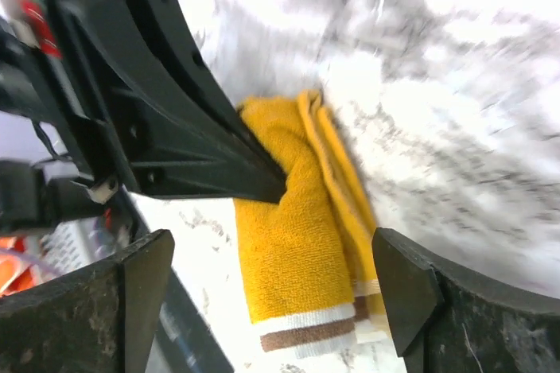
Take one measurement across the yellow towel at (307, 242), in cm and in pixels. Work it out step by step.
Physical size ≈ 12.7 cm
Edge pixels: (291, 99), (320, 354)
Size in the image = √((320 - 291)² + (354 - 99)²) = 257 px
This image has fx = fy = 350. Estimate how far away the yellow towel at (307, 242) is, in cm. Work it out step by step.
Depth = focal length · physical size / size in the image = 350 · 12.7 / 257 = 17.3 cm
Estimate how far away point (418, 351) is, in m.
0.102
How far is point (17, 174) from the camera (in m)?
0.389
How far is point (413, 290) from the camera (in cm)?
10.6
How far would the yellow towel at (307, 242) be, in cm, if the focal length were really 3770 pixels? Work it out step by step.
Depth = focal length · physical size / size in the image = 3770 · 12.7 / 257 = 186.3 cm
